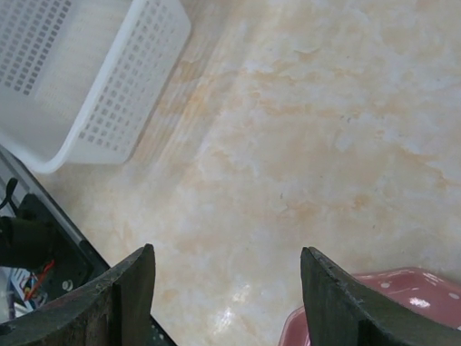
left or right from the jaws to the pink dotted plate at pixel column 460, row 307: right
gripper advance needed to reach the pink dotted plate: 0.030 meters
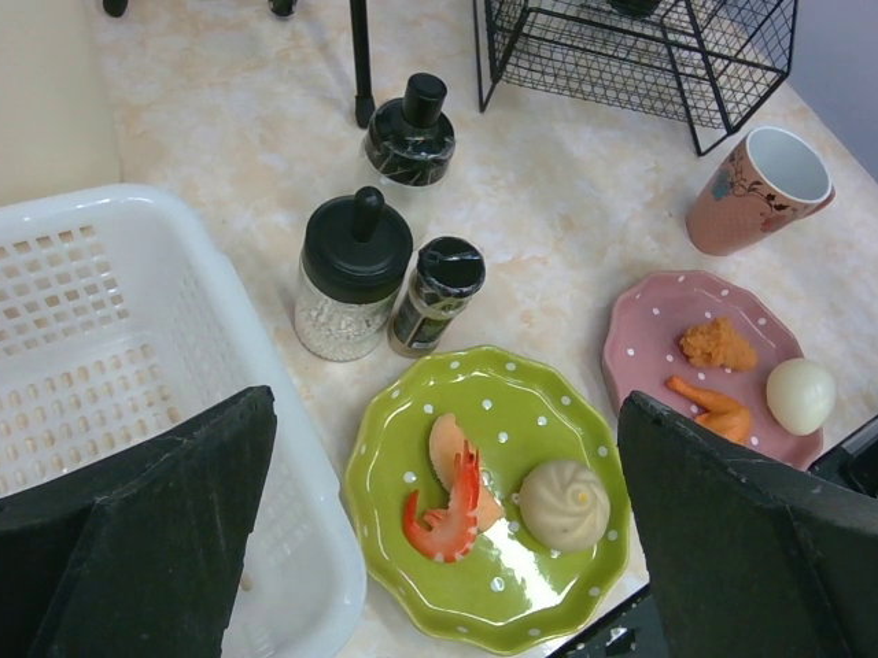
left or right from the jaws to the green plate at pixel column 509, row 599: right
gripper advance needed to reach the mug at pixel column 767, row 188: 0.307 meters
